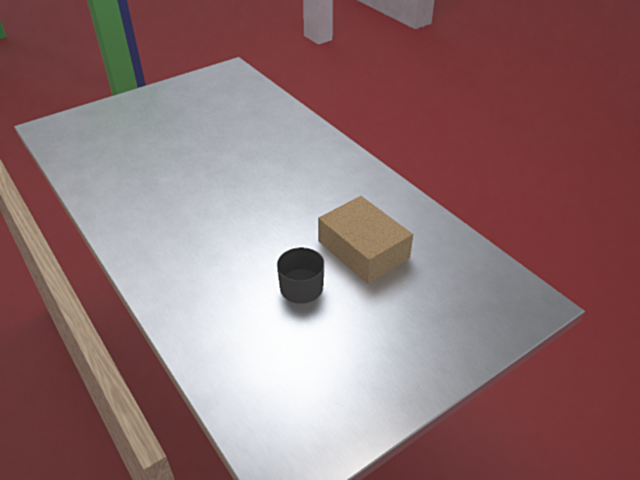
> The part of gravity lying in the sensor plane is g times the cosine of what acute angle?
43°
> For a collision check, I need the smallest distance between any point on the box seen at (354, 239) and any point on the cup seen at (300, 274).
55 millimetres
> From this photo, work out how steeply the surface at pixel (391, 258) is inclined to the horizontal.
90°
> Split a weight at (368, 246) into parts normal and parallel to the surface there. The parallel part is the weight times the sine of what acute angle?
0°
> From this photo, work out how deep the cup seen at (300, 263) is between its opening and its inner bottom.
53 millimetres
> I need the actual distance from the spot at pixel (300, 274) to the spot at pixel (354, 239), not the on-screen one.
117 millimetres
